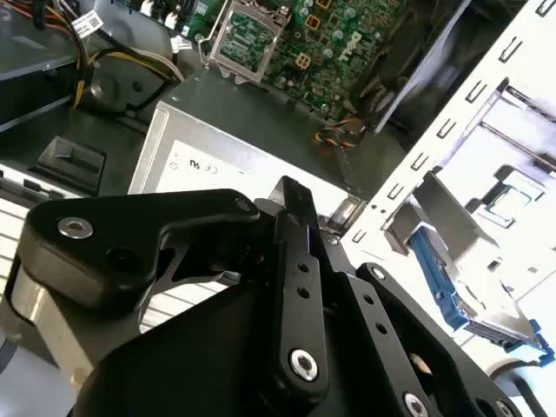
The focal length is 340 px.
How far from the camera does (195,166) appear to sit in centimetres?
21.6

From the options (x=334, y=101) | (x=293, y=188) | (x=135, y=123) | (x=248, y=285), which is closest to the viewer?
(x=248, y=285)

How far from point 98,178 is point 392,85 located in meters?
0.194

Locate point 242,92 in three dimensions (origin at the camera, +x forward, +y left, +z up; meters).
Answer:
(0.288, 0.029, 0.097)

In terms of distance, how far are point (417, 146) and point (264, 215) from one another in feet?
0.383

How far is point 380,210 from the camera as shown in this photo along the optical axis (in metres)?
0.212

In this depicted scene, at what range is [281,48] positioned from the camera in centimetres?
30.8

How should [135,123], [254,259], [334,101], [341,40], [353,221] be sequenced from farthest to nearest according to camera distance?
[135,123], [334,101], [341,40], [353,221], [254,259]

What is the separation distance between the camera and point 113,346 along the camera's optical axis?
2.45 inches

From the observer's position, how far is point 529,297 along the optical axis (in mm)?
486

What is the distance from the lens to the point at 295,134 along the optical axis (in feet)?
0.884

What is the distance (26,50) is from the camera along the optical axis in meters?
0.245

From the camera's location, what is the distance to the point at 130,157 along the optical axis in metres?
0.318

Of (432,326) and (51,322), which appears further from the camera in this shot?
(432,326)

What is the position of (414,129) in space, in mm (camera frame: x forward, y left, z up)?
(201, -81, 46)

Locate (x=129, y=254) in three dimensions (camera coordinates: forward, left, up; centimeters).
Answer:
(7.1, 3.1, -1.0)

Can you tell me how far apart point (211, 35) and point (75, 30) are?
0.354 feet

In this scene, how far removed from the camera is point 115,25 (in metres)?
0.309

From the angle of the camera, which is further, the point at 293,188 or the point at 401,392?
the point at 293,188

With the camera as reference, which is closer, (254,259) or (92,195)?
(254,259)

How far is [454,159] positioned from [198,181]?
0.939 ft

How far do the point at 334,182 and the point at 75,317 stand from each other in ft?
0.601

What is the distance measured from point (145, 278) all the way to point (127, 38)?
0.322m
